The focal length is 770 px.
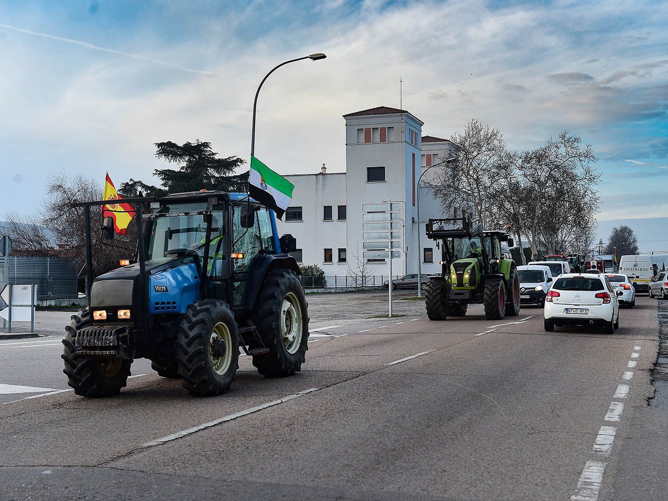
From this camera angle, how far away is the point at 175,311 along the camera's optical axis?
372 inches

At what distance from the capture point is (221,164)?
64.0m

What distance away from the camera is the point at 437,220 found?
24238 mm

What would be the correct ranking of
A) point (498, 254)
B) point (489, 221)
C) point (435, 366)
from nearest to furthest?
1. point (435, 366)
2. point (498, 254)
3. point (489, 221)

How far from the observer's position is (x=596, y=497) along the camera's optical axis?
535 centimetres

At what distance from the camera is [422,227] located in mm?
73866

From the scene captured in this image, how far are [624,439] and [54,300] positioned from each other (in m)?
37.1

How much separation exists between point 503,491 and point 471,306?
30245 millimetres

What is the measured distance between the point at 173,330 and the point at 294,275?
3.05 m

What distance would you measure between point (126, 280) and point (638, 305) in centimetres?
3212

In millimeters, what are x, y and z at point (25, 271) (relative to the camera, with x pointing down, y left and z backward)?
(1076, 15570, -39201)

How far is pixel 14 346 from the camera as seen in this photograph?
62.9 feet

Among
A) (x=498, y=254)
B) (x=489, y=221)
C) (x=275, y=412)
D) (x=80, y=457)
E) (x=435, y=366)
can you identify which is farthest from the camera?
(x=489, y=221)

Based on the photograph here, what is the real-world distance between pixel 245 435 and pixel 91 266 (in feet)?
12.6

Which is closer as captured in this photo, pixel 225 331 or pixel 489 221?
pixel 225 331

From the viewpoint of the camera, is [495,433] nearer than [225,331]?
Yes

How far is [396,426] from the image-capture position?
25.2ft

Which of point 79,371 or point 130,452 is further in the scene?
point 79,371

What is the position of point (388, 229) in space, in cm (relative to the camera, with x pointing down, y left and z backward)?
(-77, -200, -2850)

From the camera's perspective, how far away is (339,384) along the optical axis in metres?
10.6

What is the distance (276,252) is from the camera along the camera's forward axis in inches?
473

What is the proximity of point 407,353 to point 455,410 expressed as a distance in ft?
21.0

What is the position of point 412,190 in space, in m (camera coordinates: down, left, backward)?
(-5.57, -7.28, -71.88)
